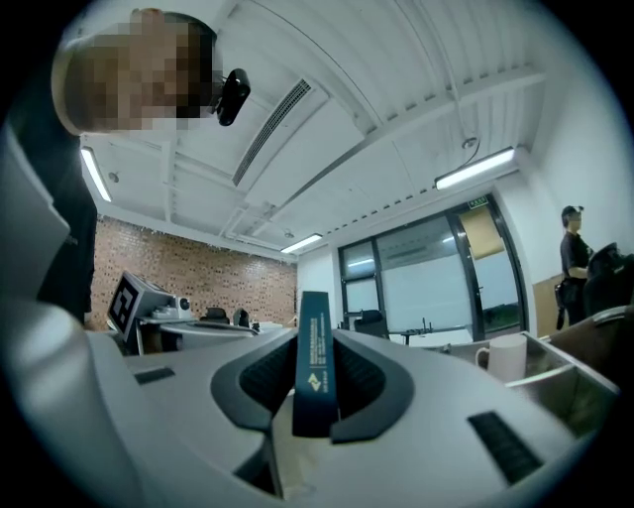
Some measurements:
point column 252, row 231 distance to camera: 3.2 m
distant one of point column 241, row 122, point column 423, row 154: point column 423, row 154
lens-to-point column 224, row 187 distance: 1.9 m
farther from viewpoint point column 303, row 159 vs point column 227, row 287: point column 227, row 287
